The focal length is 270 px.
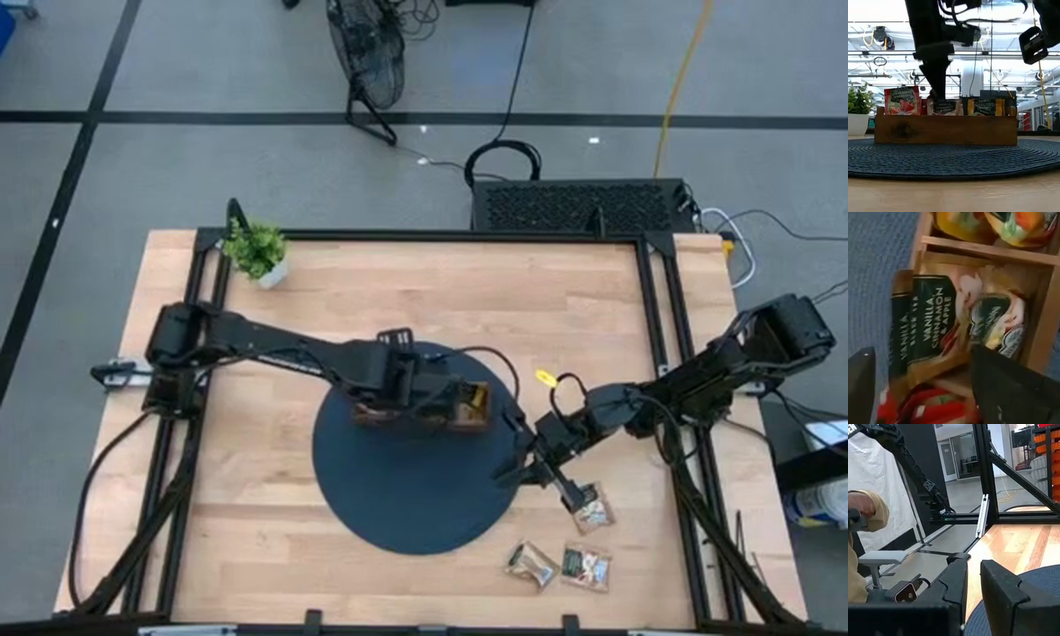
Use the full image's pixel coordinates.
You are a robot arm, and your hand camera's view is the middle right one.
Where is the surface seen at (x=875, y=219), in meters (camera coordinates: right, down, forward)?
(-0.057, -0.072, 0.185)

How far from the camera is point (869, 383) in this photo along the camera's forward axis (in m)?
0.087

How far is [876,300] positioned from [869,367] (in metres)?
0.117

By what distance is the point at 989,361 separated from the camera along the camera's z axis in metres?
0.092

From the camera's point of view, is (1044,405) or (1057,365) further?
(1057,365)

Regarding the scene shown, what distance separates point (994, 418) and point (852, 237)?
0.163 metres

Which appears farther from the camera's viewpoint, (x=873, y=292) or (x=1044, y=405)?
(x=873, y=292)

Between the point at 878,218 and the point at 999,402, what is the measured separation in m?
0.155

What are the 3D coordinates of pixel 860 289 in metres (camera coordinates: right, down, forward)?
(-0.071, -0.022, 0.196)

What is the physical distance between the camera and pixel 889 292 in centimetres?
19.2

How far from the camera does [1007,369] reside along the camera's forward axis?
0.281 feet

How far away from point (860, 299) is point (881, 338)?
0.113 feet

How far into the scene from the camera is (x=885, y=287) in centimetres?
19.2

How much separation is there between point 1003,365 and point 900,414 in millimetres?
59

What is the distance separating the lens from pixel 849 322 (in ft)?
0.660

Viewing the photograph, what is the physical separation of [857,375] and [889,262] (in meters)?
0.130

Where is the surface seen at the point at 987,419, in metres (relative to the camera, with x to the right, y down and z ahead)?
(0.011, 0.034, 0.095)

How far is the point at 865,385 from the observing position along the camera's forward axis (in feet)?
0.264

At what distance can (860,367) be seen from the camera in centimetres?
8.0

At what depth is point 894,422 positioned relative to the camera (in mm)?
118
